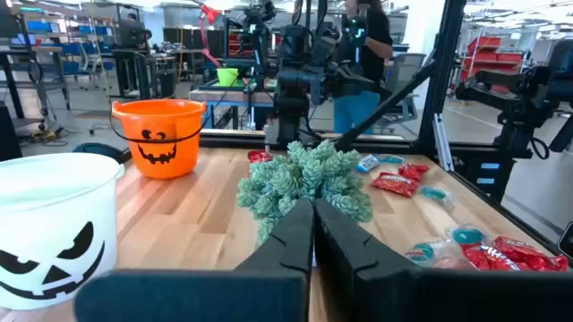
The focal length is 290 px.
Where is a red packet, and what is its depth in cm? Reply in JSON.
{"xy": [392, 182], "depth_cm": 57.9}
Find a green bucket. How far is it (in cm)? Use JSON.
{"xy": [227, 74], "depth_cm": 200.4}
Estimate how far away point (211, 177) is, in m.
0.590
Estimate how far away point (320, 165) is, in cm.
30.5
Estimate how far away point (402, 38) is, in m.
4.275
